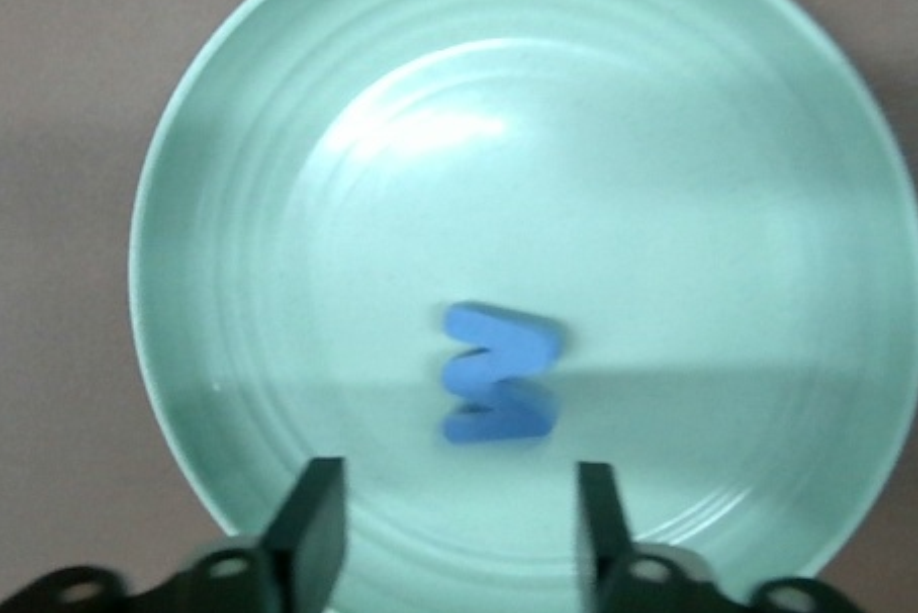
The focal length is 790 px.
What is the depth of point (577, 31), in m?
0.20
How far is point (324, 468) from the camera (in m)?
0.16
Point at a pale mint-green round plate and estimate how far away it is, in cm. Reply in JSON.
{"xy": [544, 108], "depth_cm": 20.4}
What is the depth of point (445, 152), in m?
0.21
